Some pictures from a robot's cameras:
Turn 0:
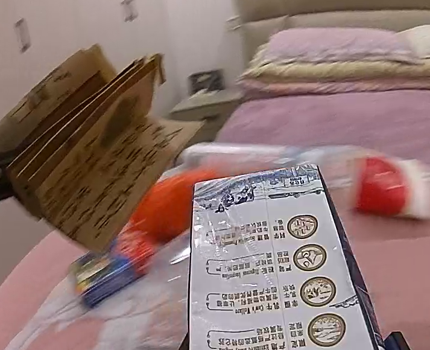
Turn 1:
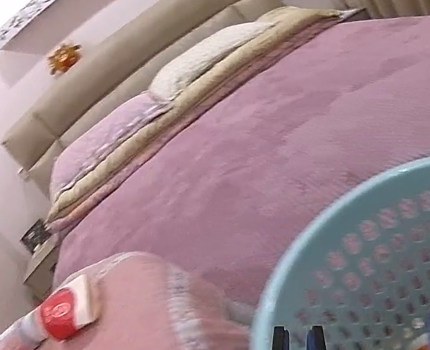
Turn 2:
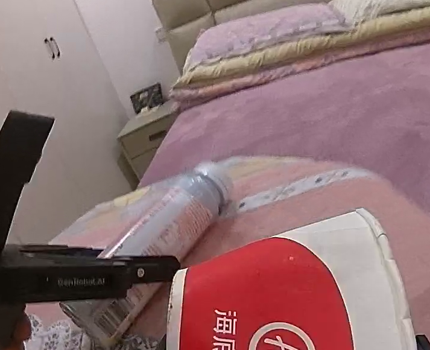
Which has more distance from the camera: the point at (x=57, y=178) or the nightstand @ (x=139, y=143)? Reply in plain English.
The nightstand @ (x=139, y=143) is further.
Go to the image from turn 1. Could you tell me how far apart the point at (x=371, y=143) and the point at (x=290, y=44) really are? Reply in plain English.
roughly 45.9 inches
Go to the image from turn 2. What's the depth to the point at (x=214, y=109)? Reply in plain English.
That's 54.3 inches.
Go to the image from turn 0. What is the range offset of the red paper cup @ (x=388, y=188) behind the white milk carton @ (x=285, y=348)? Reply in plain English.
Depth difference is 8.2 inches.
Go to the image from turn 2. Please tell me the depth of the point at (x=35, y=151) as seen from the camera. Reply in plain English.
About 7.4 inches from the camera.
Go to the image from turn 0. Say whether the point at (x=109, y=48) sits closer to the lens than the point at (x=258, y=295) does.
no
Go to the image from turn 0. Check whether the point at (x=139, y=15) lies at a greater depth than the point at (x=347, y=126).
yes
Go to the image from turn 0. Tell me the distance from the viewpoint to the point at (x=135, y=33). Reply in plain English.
77.8 inches or so.
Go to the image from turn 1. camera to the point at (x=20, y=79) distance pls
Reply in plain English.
It's roughly 83.0 inches from the lens.
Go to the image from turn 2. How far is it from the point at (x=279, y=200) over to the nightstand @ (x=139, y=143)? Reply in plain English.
That's roughly 75.6 inches.
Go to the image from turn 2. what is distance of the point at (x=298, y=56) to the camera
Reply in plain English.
55.4 inches, roughly.
